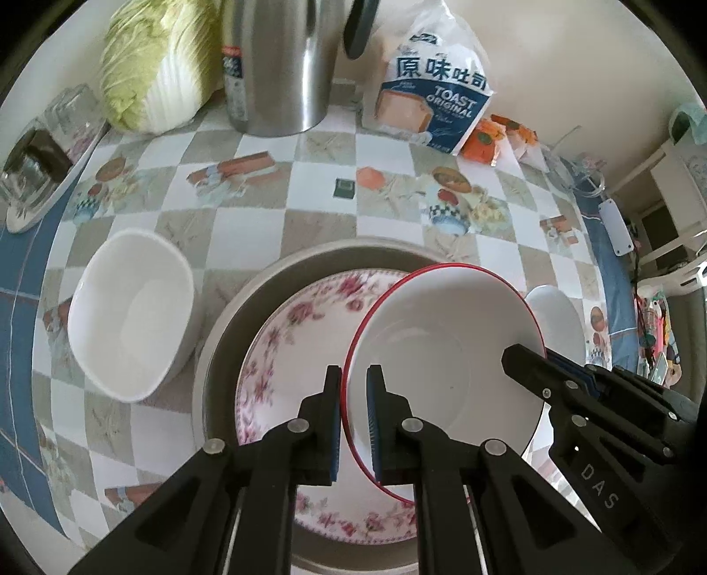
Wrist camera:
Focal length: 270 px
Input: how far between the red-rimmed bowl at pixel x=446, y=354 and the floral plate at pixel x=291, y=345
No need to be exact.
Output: That's roughly 10 centimetres.
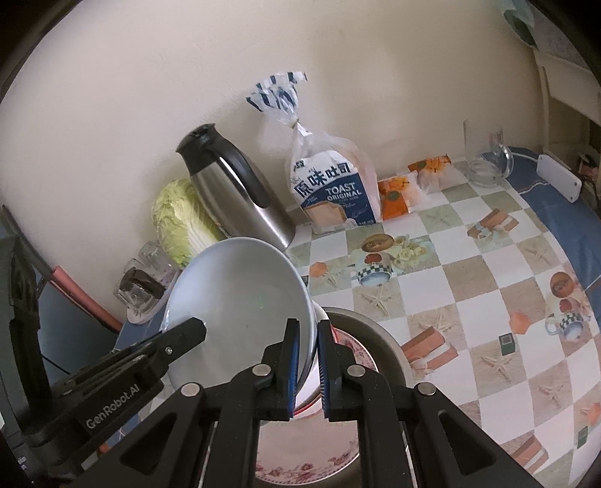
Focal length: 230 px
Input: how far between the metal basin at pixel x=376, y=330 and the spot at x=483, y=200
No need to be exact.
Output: That's roughly 32 centimetres.
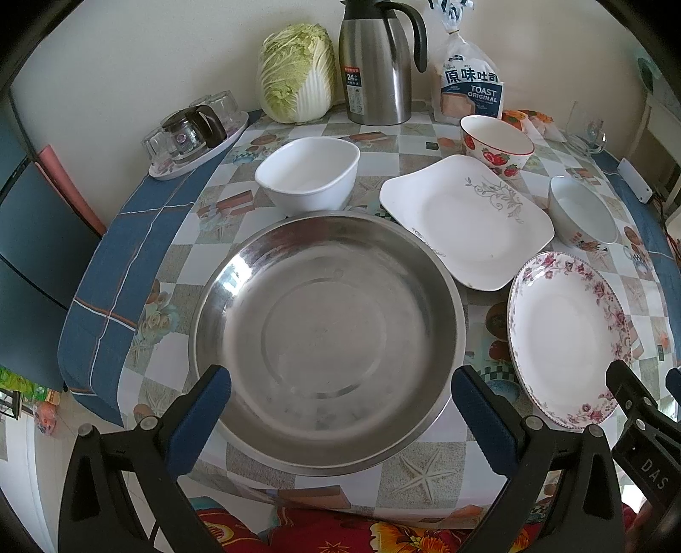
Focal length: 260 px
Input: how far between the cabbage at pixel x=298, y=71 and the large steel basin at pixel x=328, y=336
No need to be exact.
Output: That's roughly 43 centimetres.
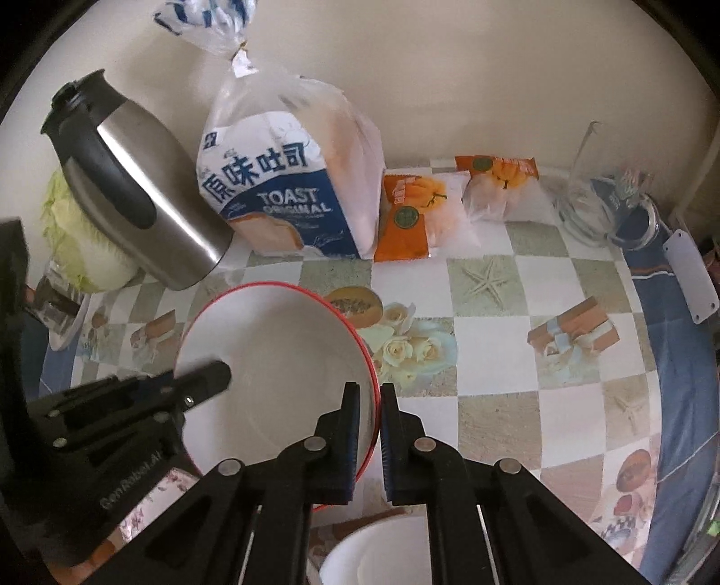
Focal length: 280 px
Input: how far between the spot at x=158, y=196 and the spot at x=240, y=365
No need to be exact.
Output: That's roughly 19 centimetres.
